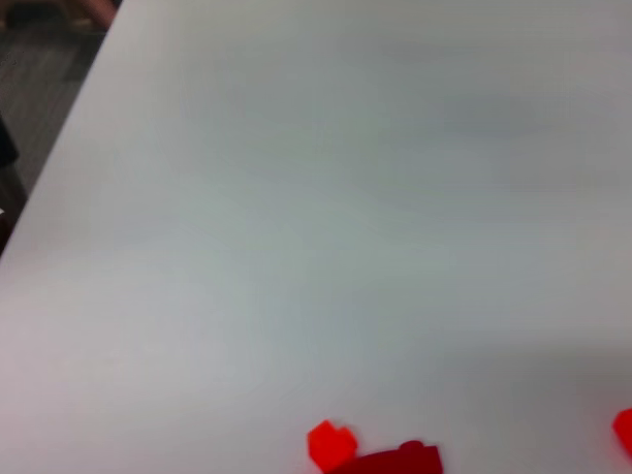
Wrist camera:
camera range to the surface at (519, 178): 0.333 metres.
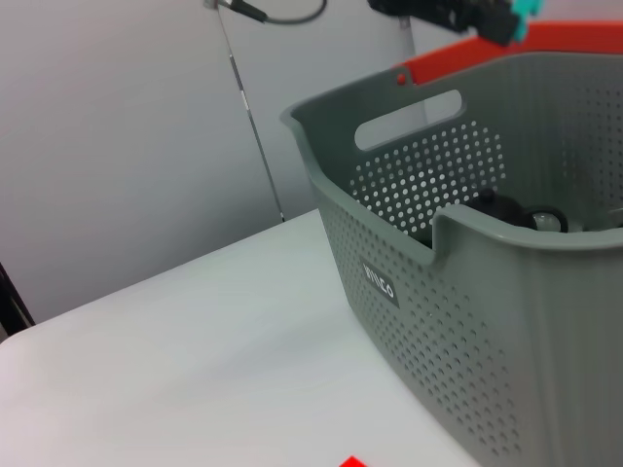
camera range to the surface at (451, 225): 0.254 metres.
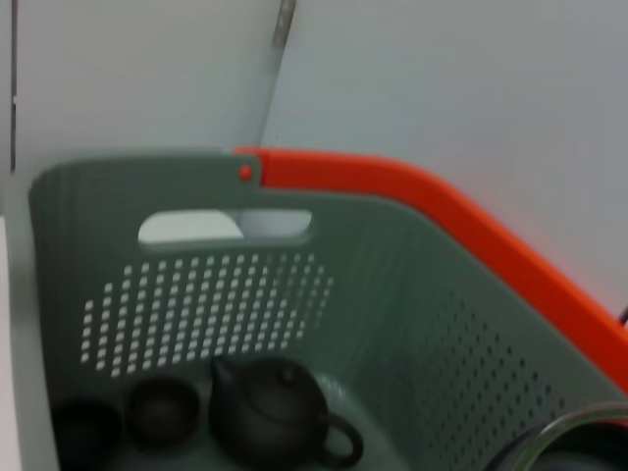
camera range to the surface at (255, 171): 0.349 metres.
